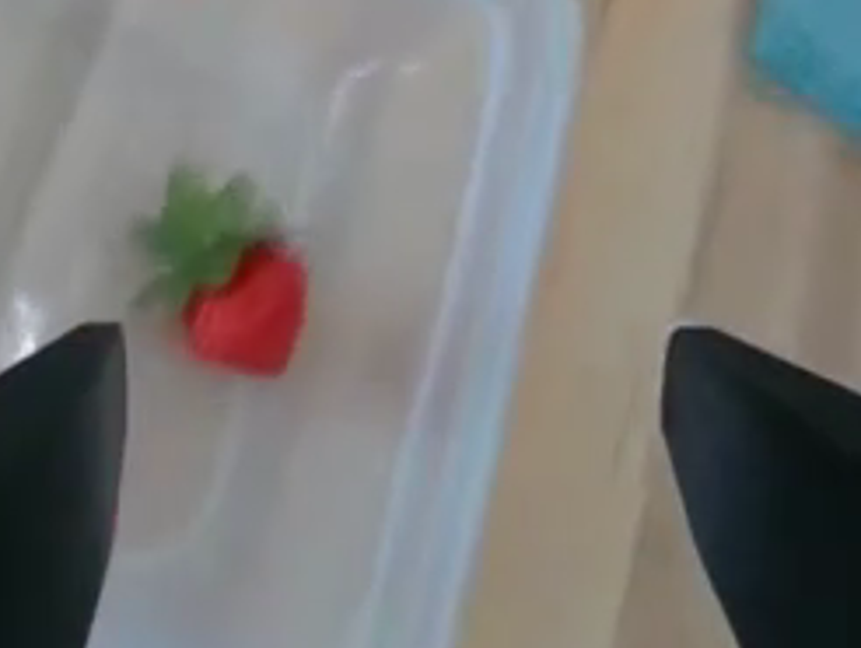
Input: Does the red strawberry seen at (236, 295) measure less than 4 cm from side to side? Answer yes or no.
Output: Yes
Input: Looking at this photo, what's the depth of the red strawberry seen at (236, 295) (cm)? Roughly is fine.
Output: 24
